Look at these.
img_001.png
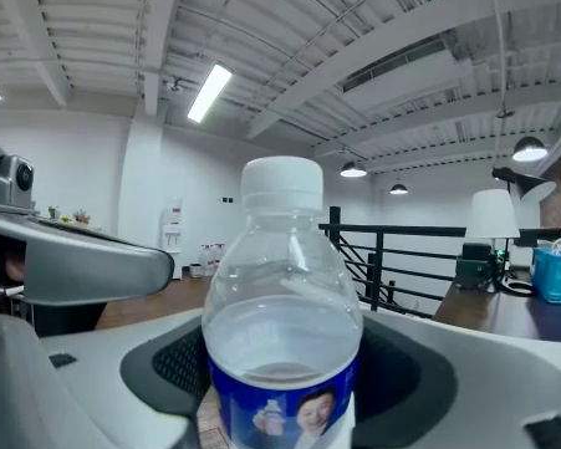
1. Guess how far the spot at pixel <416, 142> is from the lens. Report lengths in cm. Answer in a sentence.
I'd estimate 328 cm.
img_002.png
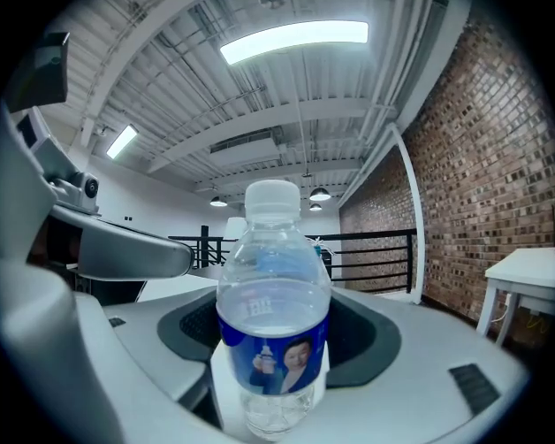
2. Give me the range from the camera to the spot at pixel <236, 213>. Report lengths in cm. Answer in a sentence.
Its depth is about 620 cm.
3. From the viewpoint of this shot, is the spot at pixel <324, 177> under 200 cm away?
No.
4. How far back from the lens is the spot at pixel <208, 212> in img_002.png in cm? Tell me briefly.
Somewhere near 461 cm.
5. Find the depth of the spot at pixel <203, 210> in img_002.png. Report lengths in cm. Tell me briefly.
Close to 441 cm.
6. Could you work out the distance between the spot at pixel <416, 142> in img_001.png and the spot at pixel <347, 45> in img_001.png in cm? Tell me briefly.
Looks like 293 cm.
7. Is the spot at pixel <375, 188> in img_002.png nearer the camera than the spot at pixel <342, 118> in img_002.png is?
No.
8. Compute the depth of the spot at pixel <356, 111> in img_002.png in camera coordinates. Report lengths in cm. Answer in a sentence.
That's 133 cm.
